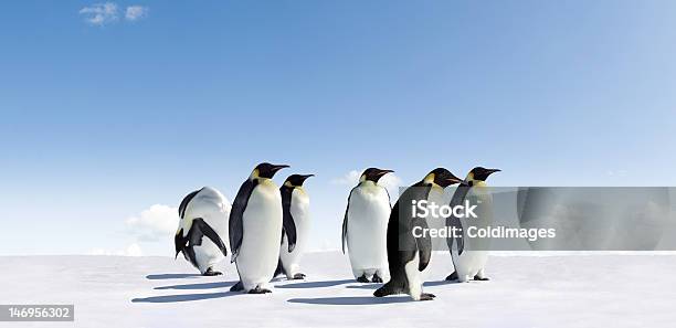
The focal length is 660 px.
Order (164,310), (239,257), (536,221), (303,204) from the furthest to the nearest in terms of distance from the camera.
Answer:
(536,221)
(303,204)
(239,257)
(164,310)

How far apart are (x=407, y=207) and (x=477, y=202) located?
8.06 ft

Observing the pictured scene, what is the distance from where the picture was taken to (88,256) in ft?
49.7

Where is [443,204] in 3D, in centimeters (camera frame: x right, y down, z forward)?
(138, 54, 862)

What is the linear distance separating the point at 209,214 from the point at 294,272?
1664mm

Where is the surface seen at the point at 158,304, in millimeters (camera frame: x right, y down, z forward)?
(-1912, 1494, 7016)

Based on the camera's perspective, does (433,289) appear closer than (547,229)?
Yes

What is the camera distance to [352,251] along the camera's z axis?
9.01 meters

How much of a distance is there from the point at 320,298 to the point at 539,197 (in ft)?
33.8

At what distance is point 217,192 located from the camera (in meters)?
10.5

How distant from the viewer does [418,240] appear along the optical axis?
22.7 feet

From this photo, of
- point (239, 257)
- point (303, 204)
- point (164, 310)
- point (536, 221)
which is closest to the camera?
point (164, 310)

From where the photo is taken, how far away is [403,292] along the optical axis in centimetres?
705

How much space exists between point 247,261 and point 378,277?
2.09 meters

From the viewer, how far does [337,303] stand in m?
6.95

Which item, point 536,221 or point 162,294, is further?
point 536,221

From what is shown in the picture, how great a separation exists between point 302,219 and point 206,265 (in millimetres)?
2034

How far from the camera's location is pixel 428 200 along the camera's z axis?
25.5 feet

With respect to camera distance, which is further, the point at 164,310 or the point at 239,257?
the point at 239,257

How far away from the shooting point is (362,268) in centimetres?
904

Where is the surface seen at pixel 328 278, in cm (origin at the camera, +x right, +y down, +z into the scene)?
(-14, 173, 990)

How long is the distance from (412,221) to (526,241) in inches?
339

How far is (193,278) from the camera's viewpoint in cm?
1029
